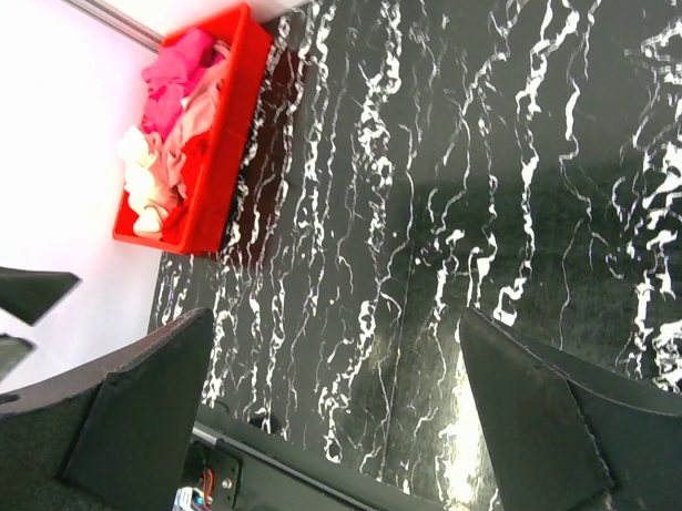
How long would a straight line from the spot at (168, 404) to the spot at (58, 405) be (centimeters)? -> 4
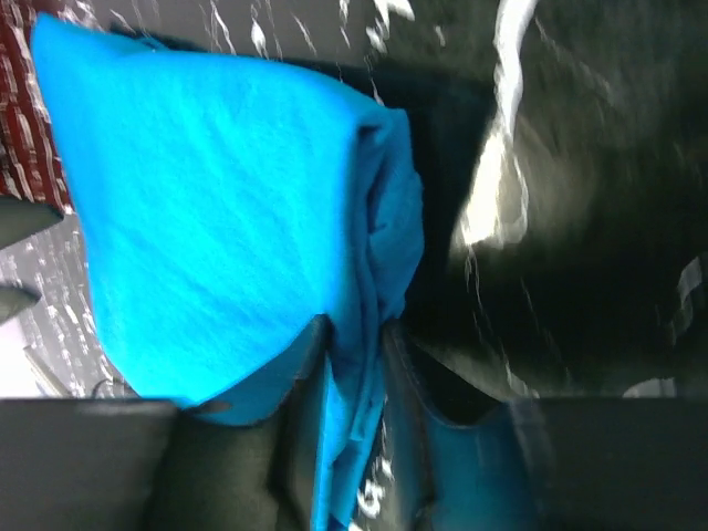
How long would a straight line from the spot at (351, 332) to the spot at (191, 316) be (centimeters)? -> 10
